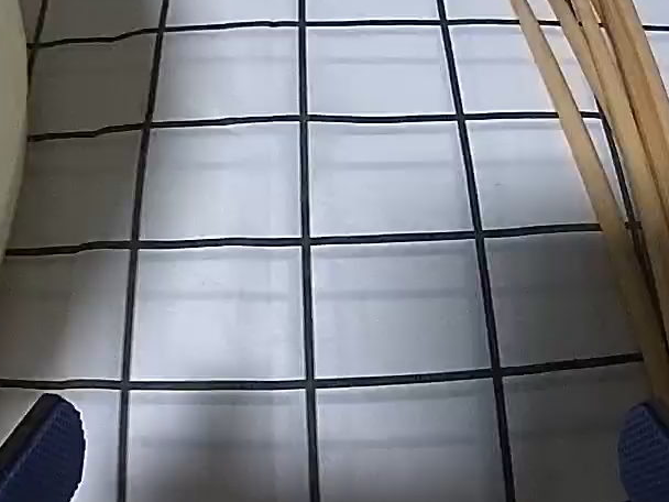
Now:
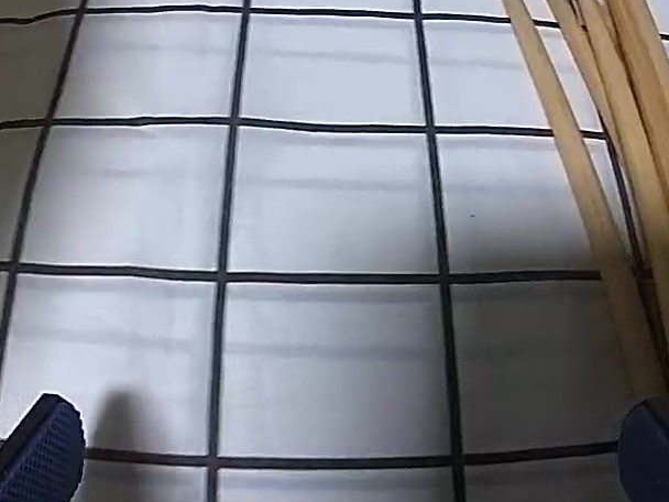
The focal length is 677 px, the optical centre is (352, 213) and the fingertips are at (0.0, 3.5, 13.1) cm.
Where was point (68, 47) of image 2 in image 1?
[155, 62]
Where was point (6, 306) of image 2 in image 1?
[130, 277]
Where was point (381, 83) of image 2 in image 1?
[418, 80]
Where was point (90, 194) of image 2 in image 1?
[191, 183]
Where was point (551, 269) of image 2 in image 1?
[563, 223]
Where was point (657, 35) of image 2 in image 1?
[642, 30]
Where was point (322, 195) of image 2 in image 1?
[379, 174]
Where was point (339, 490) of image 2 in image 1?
[410, 400]
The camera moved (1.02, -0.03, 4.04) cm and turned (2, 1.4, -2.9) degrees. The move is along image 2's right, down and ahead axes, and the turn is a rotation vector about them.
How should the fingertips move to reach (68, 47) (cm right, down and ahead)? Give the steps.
In image 1: (155, 62)
Lens distortion: too large to triangulate
Estimated depth ≈ 16.7 cm
Right of the camera ≈ -7.6 cm
Down from the camera ≈ -4.5 cm
Offset = (right, down, depth) - fingertips = (-7.6, -4.5, 16.7) - (0.0, 3.5, 13.1) = (-7.6, -8.0, 3.6) cm
Would the fingertips close on that exact spot? no
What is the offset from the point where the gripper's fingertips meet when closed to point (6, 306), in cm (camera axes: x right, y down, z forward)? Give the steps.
In image 1: (130, 277)
Lens distortion: too large to triangulate
Estimated depth ≈ 13.2 cm
Right of the camera ≈ -7.5 cm
Down from the camera ≈ 2.0 cm
Offset = (right, down, depth) - fingertips = (-7.5, 2.0, 13.2) - (0.0, 3.5, 13.1) = (-7.5, -1.5, 0.1) cm
Would the fingertips close on that exact spot? no
